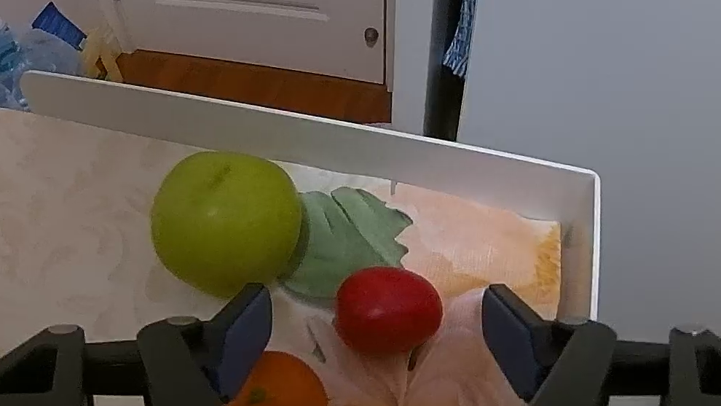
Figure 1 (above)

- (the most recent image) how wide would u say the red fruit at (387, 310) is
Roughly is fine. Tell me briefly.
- The red fruit at (387, 310): about 4 centimeters.
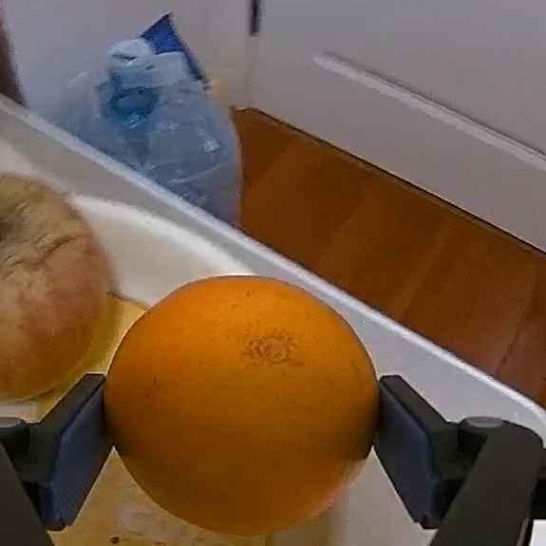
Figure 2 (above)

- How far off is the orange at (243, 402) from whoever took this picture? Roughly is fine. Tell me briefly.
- About 12 centimeters.
